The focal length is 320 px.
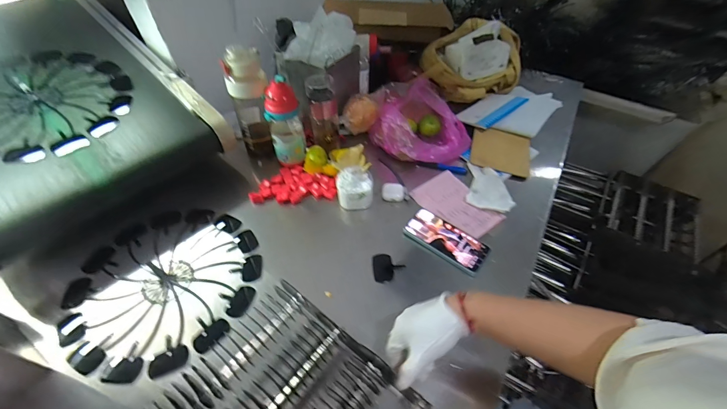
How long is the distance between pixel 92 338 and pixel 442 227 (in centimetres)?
64.1

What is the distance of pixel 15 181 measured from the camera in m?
0.55

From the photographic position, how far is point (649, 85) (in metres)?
1.23

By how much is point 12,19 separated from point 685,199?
6.519ft

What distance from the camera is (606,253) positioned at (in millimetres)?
1156

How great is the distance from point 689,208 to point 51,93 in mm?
1794

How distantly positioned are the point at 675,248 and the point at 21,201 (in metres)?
1.64

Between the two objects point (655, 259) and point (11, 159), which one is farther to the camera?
point (655, 259)

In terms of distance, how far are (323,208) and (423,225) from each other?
1.039 feet

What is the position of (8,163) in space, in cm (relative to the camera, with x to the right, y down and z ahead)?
(-62.8, -7.2, 56.6)

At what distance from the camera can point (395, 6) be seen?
3.043 feet

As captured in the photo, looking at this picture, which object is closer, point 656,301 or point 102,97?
point 102,97

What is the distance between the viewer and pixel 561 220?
123.2 cm

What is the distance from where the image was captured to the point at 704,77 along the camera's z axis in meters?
1.05

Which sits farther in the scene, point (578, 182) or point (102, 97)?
point (578, 182)

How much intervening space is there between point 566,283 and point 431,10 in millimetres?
952

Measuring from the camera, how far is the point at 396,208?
0.70 meters

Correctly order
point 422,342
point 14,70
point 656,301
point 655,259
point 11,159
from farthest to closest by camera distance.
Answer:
point 656,301 → point 655,259 → point 14,70 → point 11,159 → point 422,342

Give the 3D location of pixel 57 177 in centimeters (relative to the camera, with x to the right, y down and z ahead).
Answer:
(-54.1, -4.8, 56.7)

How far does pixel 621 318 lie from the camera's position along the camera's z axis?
347 mm

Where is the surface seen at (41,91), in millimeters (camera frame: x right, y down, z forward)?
(-660, -233, 656)

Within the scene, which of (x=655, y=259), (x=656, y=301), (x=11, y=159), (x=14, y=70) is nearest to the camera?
(x=11, y=159)

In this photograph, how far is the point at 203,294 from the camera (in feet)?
1.87
